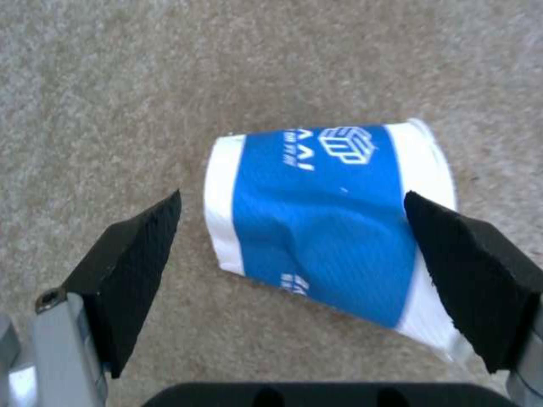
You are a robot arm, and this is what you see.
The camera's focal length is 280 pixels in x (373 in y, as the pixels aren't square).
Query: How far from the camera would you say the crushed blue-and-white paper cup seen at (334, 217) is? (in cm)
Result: 13.8 centimeters.
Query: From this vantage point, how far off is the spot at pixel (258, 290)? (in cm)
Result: 19.4 centimeters.
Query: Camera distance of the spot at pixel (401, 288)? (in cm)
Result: 13.3 centimeters.
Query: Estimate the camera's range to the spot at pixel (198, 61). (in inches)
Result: 8.8 inches.
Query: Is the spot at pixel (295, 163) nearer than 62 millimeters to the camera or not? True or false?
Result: False.
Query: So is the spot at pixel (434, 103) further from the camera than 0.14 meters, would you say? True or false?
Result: True.
